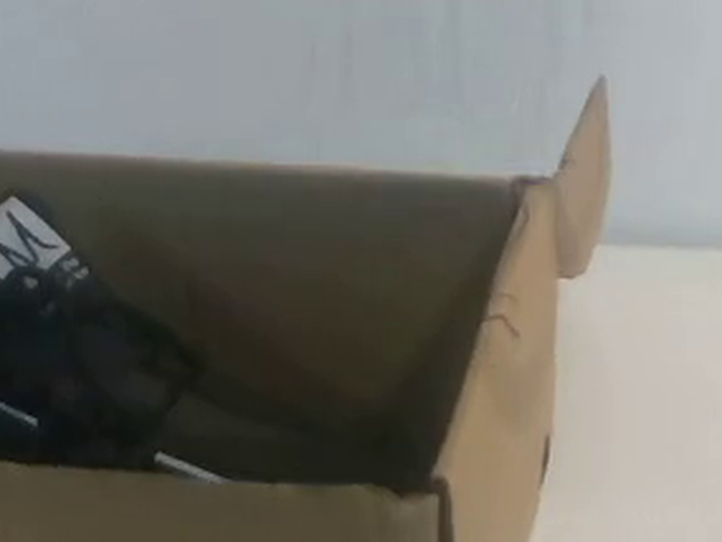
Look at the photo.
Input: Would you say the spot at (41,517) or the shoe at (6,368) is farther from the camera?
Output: It's the shoe at (6,368).
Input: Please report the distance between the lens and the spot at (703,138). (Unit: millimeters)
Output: I'd say 773 millimeters.
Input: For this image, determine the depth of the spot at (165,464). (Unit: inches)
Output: It's roughly 19.5 inches from the lens.
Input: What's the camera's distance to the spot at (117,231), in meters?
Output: About 0.570 meters.
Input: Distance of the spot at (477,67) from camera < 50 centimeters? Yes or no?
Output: no
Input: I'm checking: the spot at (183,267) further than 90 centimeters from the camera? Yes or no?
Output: no
